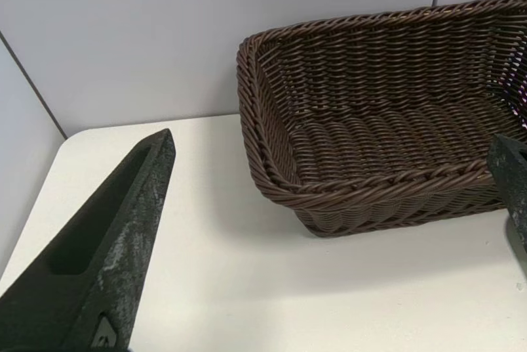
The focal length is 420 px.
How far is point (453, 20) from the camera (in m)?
0.391
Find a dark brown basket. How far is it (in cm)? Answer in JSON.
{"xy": [403, 182], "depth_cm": 25.8}
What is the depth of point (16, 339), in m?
0.061
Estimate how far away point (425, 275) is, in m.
0.322
